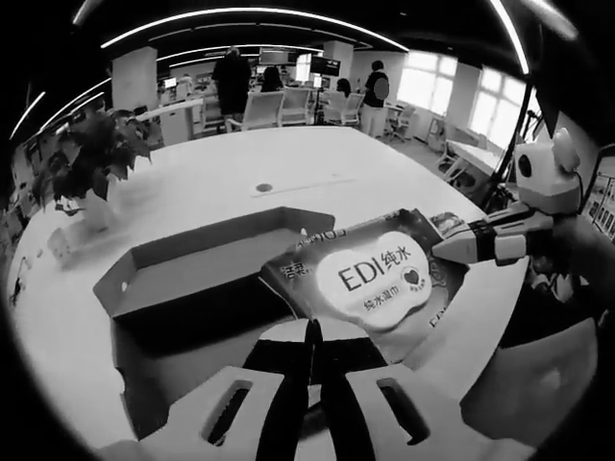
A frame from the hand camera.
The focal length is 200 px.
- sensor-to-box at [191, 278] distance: 211 mm
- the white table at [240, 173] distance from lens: 546 mm
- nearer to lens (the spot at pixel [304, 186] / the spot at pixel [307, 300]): the spot at pixel [307, 300]
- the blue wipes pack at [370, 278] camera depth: 136 mm
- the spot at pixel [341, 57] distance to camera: 4674 mm
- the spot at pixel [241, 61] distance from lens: 1785 mm
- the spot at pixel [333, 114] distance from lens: 2880 mm
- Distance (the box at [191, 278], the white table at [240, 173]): 406 mm
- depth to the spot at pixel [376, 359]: 66 mm
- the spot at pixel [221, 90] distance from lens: 1947 mm
